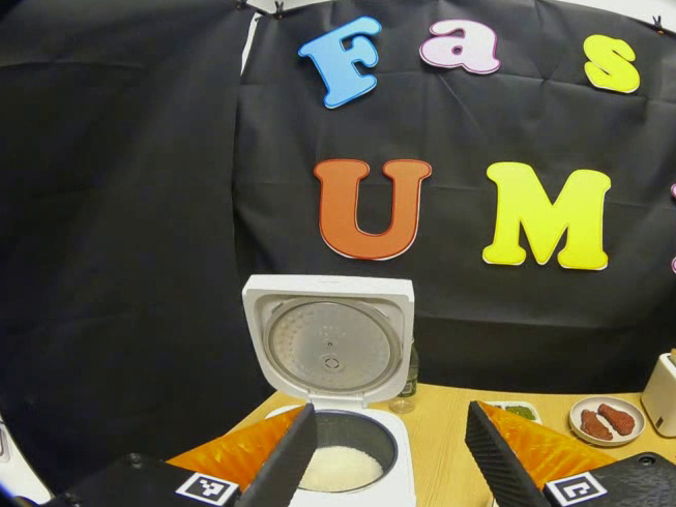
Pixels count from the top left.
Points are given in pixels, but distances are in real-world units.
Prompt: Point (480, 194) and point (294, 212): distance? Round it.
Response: 48 cm

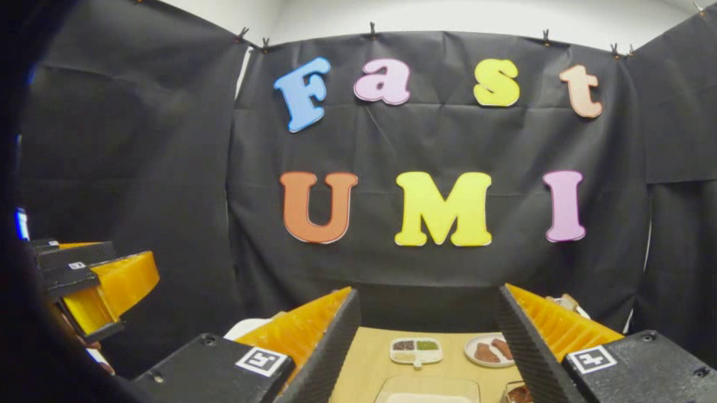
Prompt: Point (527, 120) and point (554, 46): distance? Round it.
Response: 54 cm

